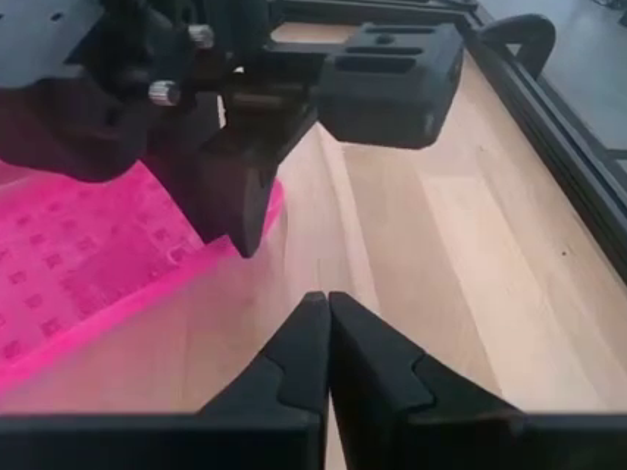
Operator: What is the distance between the surface at x=292, y=55 and the surface at x=586, y=74, measured point to point? (in centimeters) Roughly is fine.
Robot: 276 centimeters.
Operator: how far away is the surface at x=588, y=171 from the camera in this shot
(in centimeters) Roughly is fine.
Robot: 32 centimeters.
Operator: camera to the surface at x=116, y=9 distance pls
(in centimeters) Roughly is fine.
Robot: 11 centimeters.
